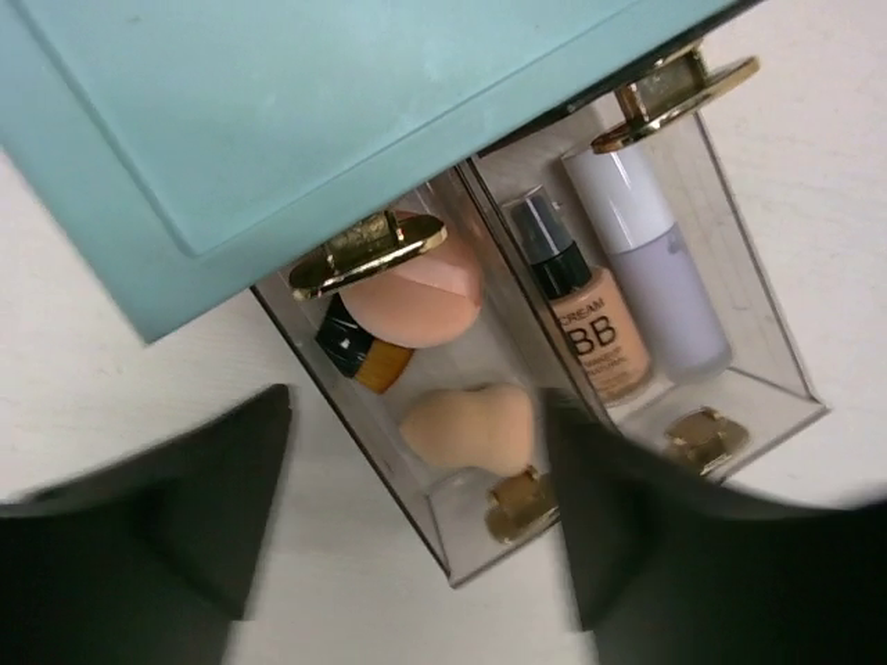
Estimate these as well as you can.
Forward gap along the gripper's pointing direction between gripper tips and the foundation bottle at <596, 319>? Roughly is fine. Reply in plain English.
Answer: Depth-wise, along the approach, the foundation bottle at <596, 319> lies in front of the fingers by 6 centimetres.
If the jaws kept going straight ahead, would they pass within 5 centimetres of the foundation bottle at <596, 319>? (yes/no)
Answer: no
